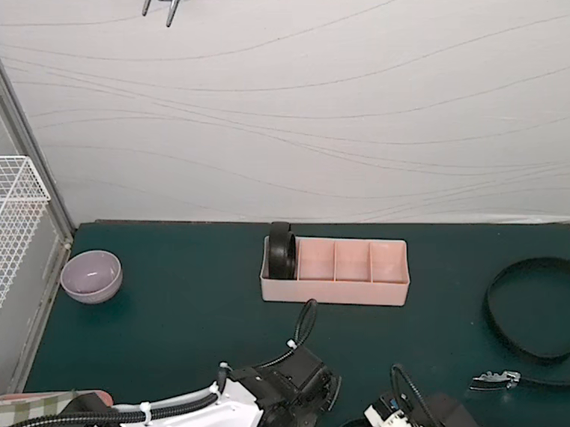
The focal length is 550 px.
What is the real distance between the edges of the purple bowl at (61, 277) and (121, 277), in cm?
12.3
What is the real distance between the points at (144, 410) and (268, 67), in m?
0.688
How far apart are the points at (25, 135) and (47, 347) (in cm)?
40.9
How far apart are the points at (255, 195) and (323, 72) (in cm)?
32.0
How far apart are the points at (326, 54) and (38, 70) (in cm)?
51.1
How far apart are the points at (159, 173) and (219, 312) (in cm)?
33.1
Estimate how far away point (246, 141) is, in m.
1.103
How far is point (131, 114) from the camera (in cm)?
103.8
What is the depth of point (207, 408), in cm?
57.2
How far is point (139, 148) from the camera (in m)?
1.101
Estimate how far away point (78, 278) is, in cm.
109.2
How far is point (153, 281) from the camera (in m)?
1.086
